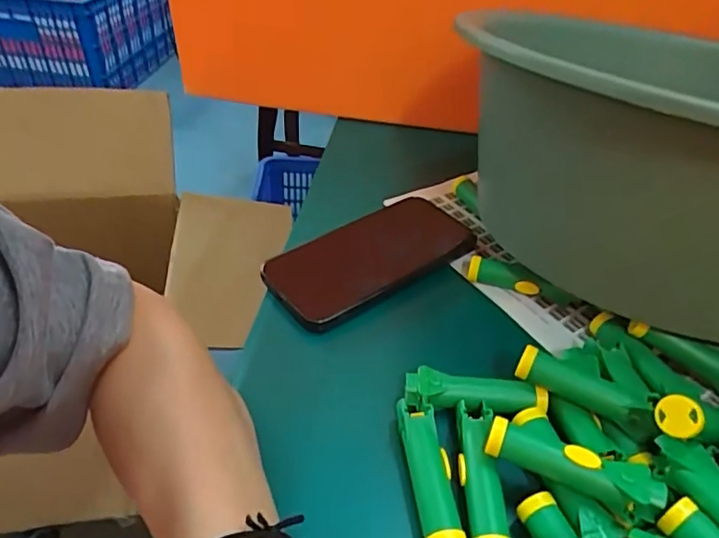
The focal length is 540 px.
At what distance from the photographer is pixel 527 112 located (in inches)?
12.30

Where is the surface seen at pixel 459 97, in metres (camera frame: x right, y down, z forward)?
(0.117, -0.201, 0.628)

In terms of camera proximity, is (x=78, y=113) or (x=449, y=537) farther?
(x=78, y=113)

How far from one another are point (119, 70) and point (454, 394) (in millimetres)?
2548

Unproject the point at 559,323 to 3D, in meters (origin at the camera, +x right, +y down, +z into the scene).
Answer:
(0.138, 0.038, 0.370)

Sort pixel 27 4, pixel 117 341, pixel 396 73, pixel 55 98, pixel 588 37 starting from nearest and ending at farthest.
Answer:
1. pixel 117 341
2. pixel 588 37
3. pixel 396 73
4. pixel 55 98
5. pixel 27 4

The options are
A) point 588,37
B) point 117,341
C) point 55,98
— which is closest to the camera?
point 117,341

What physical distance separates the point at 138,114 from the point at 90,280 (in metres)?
0.677

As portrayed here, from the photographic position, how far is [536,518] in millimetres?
258

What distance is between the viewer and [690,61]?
43.7cm

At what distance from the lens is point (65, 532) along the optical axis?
1.835ft

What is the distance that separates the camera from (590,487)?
0.830 feet

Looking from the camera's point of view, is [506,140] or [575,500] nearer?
[575,500]

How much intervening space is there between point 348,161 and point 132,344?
409 millimetres

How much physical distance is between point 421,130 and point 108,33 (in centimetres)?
235.0

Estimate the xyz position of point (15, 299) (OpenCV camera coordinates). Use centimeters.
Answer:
(-15.7, 1.4, 24.9)

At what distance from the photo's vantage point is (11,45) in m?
2.312

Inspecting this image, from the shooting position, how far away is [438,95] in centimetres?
63.4

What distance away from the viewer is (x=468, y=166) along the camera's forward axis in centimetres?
50.8

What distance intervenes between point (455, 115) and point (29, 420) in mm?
552

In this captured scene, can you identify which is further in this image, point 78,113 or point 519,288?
point 78,113

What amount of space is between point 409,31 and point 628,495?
42.4 centimetres

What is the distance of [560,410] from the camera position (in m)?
0.307
